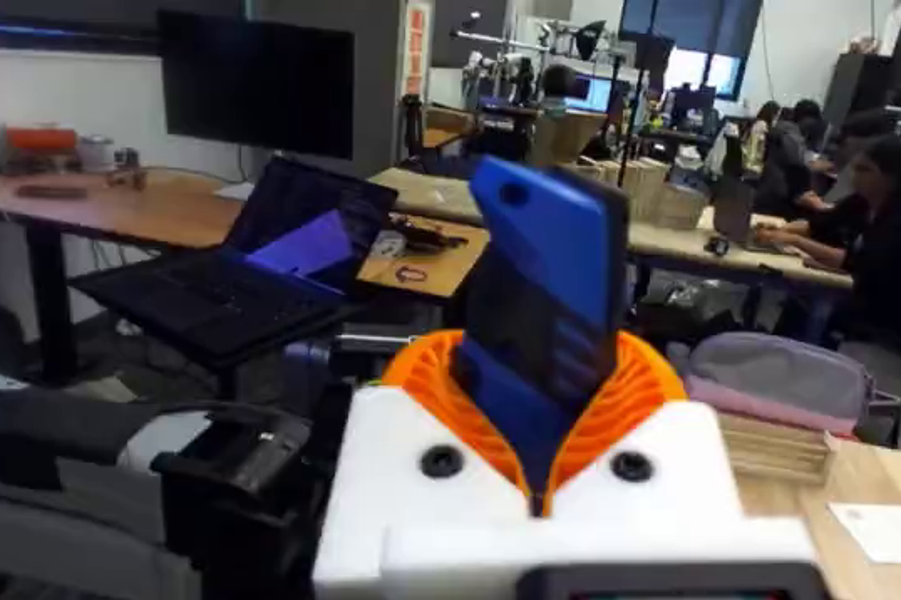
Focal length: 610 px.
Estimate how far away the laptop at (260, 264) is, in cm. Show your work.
True size: about 41.4 cm
Opposite edges: (149, 332), (387, 188)
Apparent size = sqrt((387 - 149)^2 + (332 - 188)^2) = 278 px
Depth = focal length * true size / apparent size = 610 * 41.4 / 278 = 90.8 cm
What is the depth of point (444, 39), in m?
3.989
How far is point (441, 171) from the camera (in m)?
2.448
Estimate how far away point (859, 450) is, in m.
0.878
